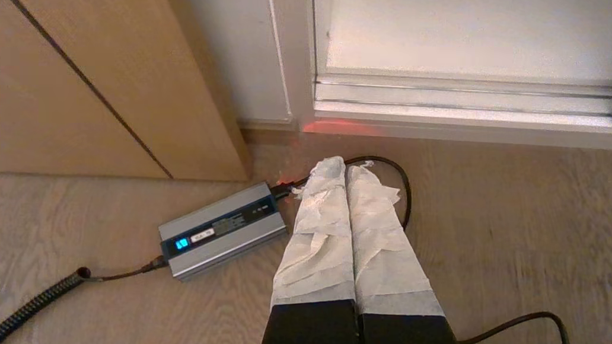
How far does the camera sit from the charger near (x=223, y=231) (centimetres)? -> 72.6 cm
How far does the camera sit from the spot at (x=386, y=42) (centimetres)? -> 85.8 cm
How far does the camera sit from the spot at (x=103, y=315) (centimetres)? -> 72.7 cm
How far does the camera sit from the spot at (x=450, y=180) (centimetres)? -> 80.1 cm
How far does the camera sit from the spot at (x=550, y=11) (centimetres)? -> 87.3 cm
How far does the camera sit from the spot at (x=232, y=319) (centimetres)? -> 70.8 cm
